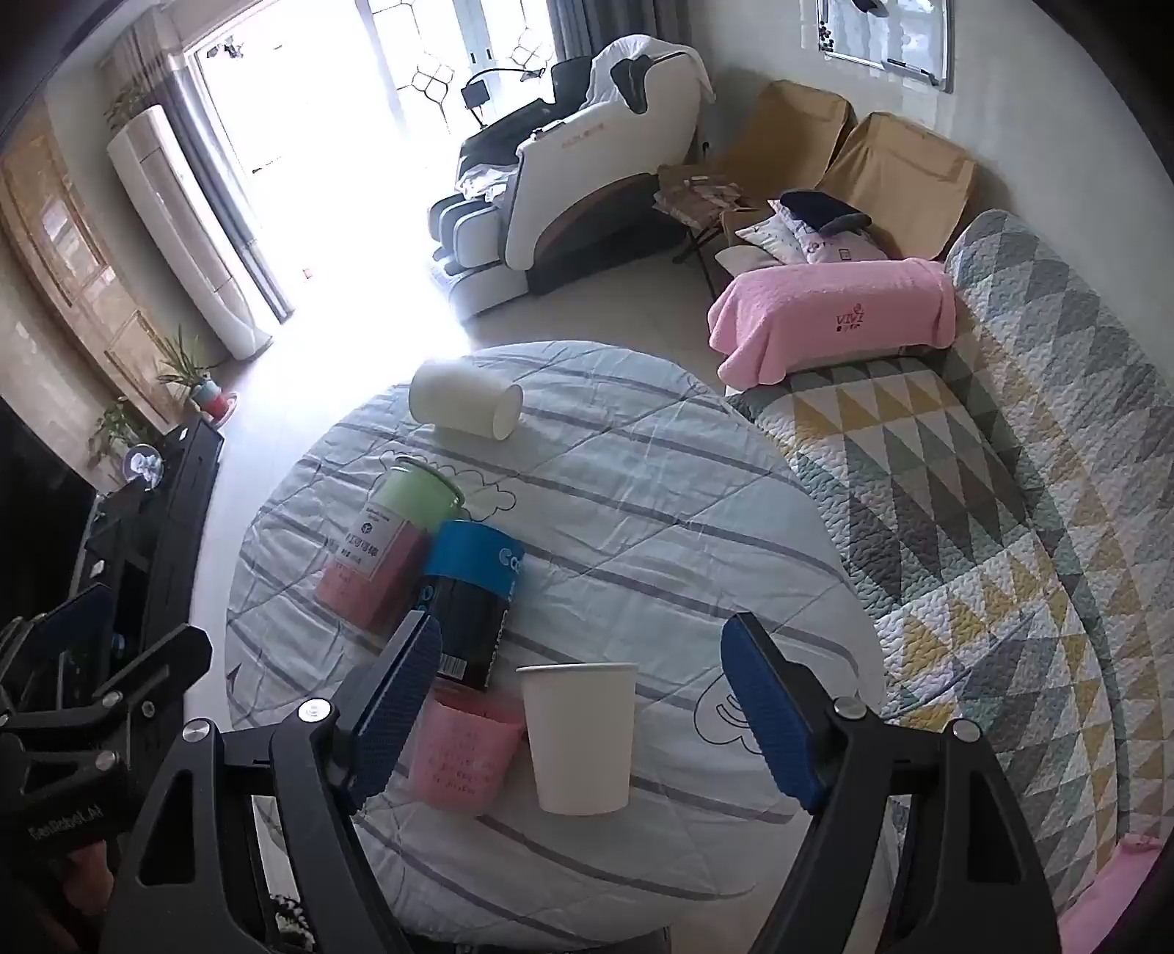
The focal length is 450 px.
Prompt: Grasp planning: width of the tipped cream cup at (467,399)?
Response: About 6.0 centimeters, judging by the image.

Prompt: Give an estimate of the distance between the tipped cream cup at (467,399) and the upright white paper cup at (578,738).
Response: About 28.3 centimeters, straight-line.

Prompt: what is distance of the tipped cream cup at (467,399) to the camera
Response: Maybe 37.7 centimeters.

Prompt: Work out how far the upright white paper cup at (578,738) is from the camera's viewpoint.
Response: Roughly 22.3 centimeters.

